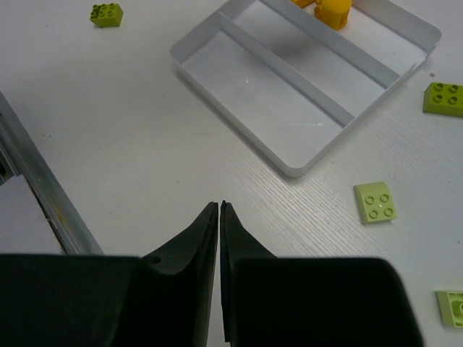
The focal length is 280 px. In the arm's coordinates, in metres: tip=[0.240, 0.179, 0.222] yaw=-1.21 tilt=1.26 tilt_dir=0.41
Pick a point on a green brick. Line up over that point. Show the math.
Green brick: at (443, 97)
Spot straight below the gripper: (252, 252)
Offset right in the picture ~ 0.237 m
Offset up in the picture ~ 0.174 m
Picture right, in the arm's axes = (cos(yaw), sin(yaw)) = (cos(-1.21), sin(-1.21)) = (0.353, -0.936)
Picture up, in the arm's axes = (-sin(yaw), cos(yaw)) = (0.936, 0.353)
Move = offset right * picture right + offset up * picture up = 0.237 * (0.353, -0.936) + 0.174 * (0.936, 0.353) = (0.247, -0.160) m
New position = tip + move = (0.240, 0.179) + (0.247, -0.160) = (0.487, 0.019) m
Length of the move = sqrt(0.247**2 + (-0.160)**2) = 0.294 m
Lined up before moving (within 0.02 m)? 0.294 >= 0.02, so no
